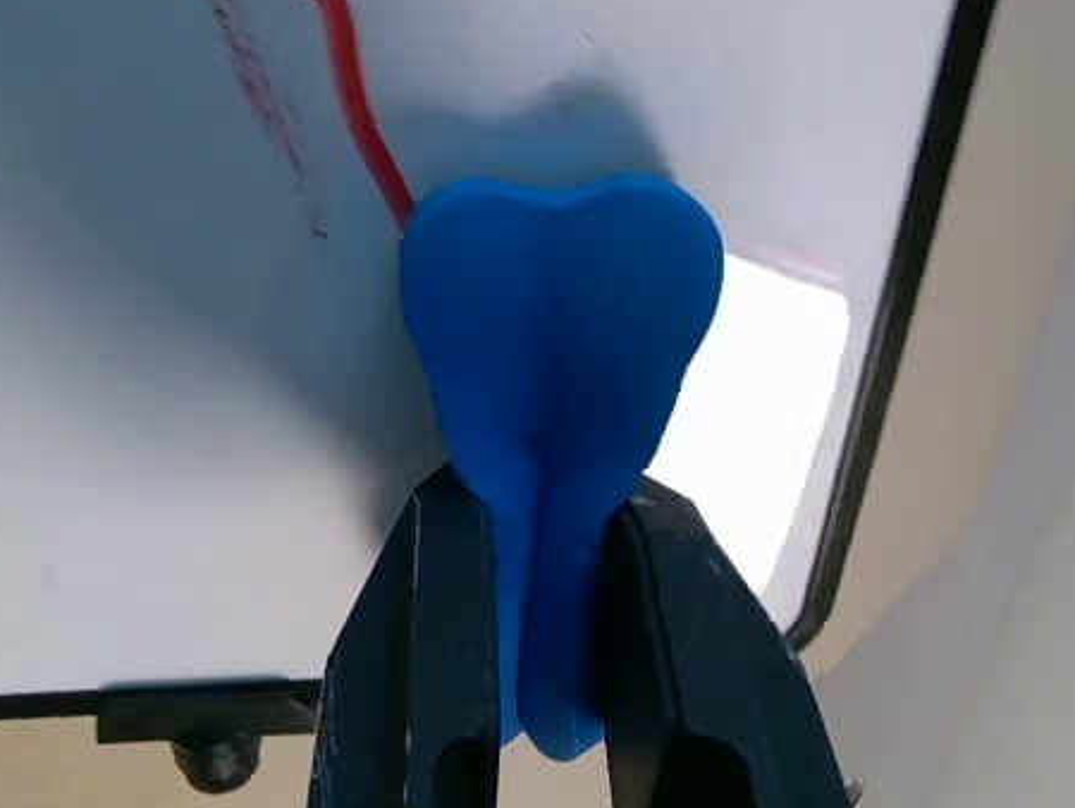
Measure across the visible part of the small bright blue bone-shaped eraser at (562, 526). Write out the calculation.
Actual size ~ 6.7 cm
Edges: (562, 190), (562, 758)
Apparent size = 758 - 190 = 568 px
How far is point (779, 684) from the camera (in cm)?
8.6
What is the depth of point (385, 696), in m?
0.083
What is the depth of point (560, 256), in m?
0.099
